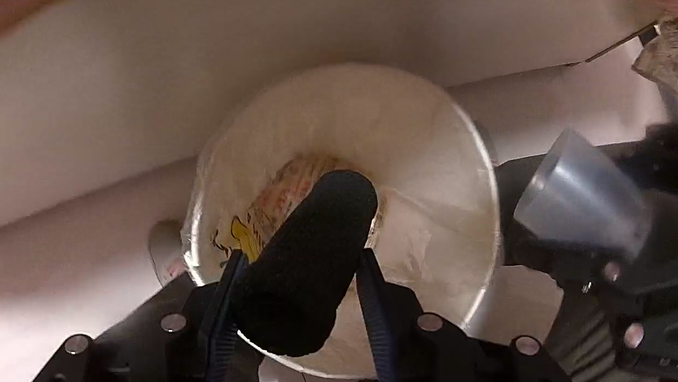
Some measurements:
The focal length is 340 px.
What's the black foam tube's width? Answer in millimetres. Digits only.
29
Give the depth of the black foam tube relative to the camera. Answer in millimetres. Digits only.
84
